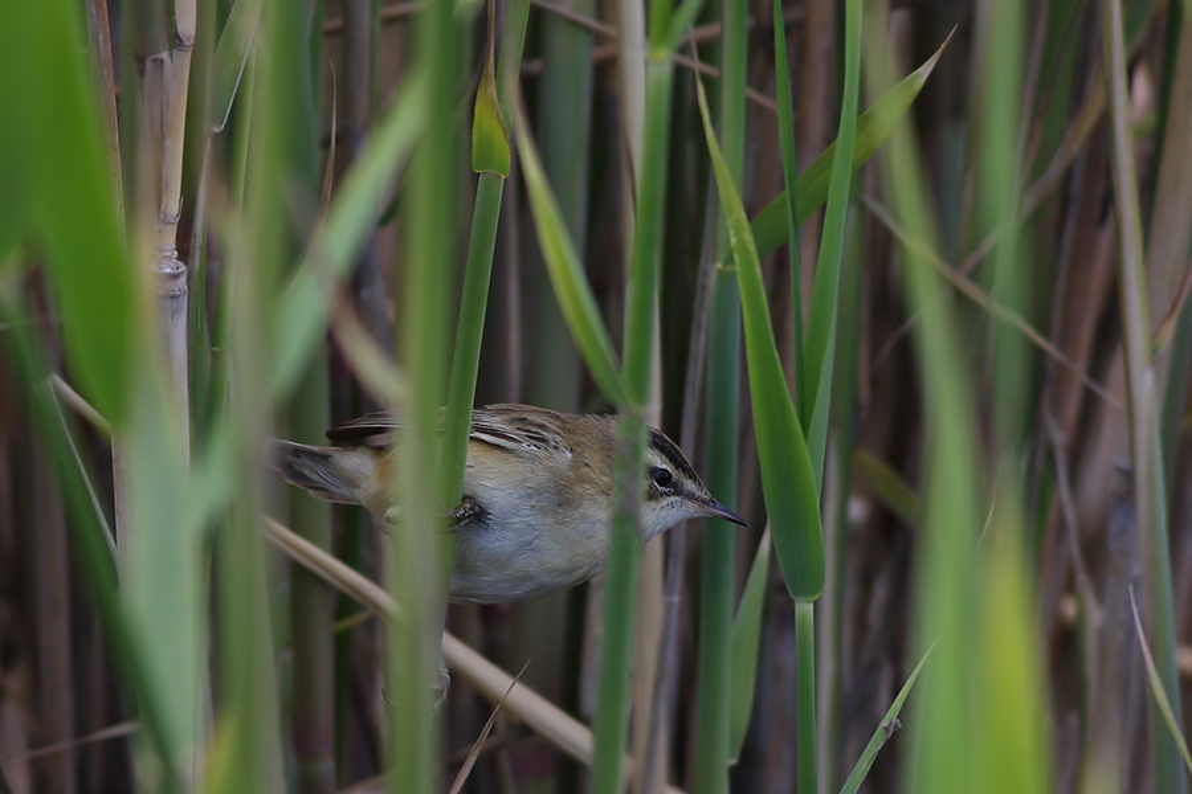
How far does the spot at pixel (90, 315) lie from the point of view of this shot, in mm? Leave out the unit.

270

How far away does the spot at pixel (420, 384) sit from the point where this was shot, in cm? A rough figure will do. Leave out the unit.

28

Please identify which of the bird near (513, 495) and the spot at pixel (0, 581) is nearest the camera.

bird near (513, 495)

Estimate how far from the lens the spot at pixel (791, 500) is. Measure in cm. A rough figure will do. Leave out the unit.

37

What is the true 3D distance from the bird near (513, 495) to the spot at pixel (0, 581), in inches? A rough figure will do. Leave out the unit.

8

